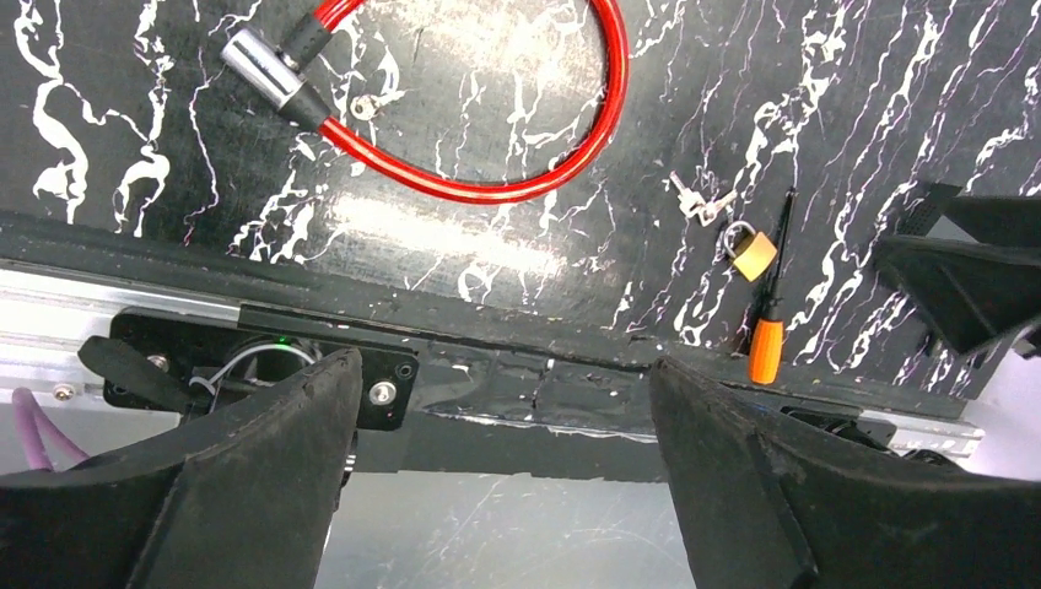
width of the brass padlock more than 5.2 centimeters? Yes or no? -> no
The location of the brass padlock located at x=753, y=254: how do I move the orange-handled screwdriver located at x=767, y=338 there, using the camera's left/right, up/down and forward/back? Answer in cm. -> 3.1 centimeters left, then 7.5 centimeters up, then 3.6 centimeters back
